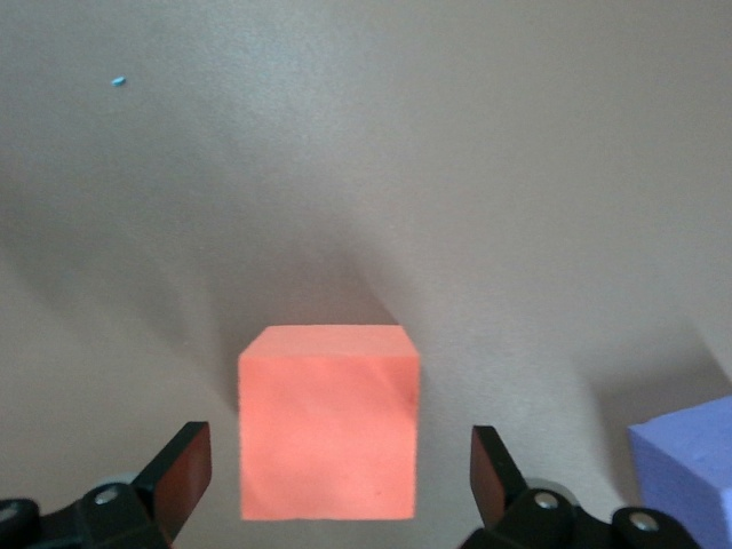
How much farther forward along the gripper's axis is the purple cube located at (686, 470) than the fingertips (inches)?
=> 0.6
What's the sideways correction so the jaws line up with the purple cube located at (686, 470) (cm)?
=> 14.1 to the right
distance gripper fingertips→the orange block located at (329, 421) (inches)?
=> 0.8
